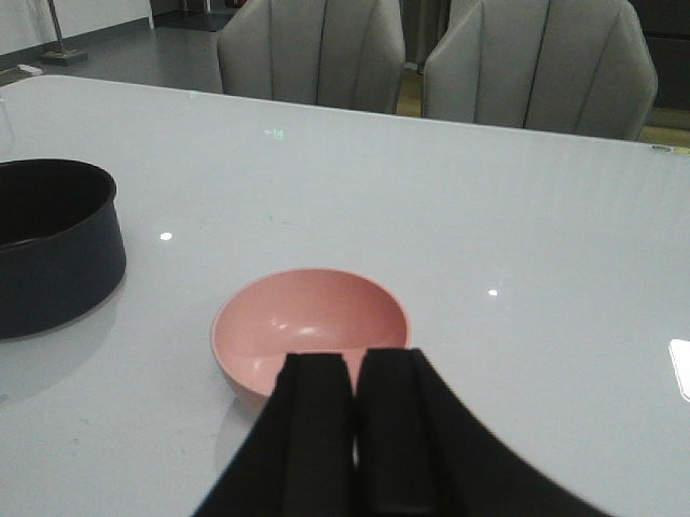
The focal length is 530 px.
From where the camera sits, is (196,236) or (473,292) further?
(196,236)

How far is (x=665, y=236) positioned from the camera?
573mm

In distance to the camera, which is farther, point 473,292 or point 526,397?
point 473,292

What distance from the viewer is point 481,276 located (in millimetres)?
507

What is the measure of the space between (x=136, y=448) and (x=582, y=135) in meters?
1.105

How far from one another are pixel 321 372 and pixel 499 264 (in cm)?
44.8

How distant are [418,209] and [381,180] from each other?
3.39 inches

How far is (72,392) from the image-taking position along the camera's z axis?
0.380 meters

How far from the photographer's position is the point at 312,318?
411mm

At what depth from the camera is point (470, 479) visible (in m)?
0.073

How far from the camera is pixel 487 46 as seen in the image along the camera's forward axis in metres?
1.184

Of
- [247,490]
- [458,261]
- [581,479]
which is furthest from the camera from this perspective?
[458,261]

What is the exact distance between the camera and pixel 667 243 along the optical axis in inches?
22.07

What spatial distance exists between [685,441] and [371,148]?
528 millimetres

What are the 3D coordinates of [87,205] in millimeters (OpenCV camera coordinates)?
(-249, -40, 524)

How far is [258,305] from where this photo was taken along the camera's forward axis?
0.392m

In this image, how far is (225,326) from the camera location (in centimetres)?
36.3

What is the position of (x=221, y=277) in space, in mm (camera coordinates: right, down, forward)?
(-113, 30, 498)

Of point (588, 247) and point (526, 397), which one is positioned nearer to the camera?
point (526, 397)

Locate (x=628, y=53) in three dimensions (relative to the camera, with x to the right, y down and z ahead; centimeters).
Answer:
(56.4, -38.0, 105.7)

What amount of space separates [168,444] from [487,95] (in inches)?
42.70

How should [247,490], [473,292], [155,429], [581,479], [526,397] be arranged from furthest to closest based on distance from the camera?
[473,292] → [526,397] → [155,429] → [581,479] → [247,490]
